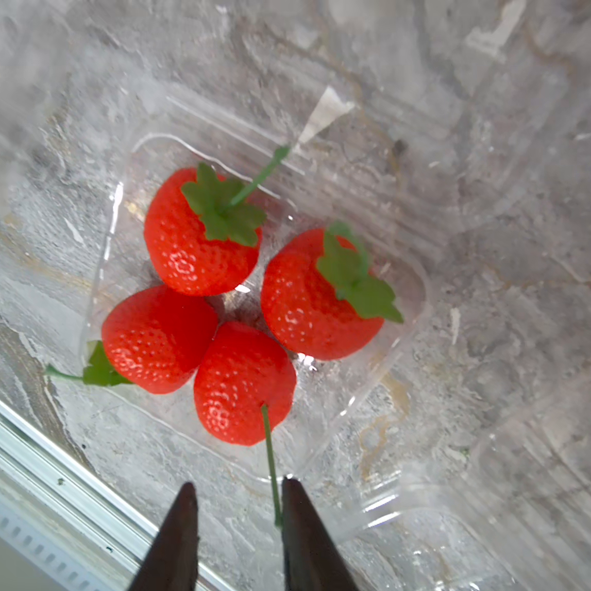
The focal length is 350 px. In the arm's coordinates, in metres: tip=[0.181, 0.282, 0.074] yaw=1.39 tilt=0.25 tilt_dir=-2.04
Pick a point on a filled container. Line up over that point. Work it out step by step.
Filled container: pixel (337, 396)
Where the gripper would land: (271, 408)
Error right in the picture ~ 0.025 m
Error up in the picture ~ -0.010 m, after correcting for the viewing angle (in raw pixels, the point is above the landing spot)
Picture right, in the arm's axes = (cos(yaw), sin(yaw)) = (cos(1.39), sin(1.39)) = (0.180, 0.984)
Picture up, in the arm's axes = (-sin(yaw), cos(yaw)) = (-0.984, 0.180)
Move = error right * picture right + error up * picture up = 0.025 * (0.180, 0.984) + (-0.010) * (-0.984, 0.180) = (0.014, 0.023) m
Target = tip + move = (0.181, 0.282) + (0.014, 0.023) = (0.195, 0.305) m
Length of the move = sqrt(0.014**2 + 0.023**2) = 0.027 m
Already lined up (within 0.02 m)? 0.027 >= 0.02, so no
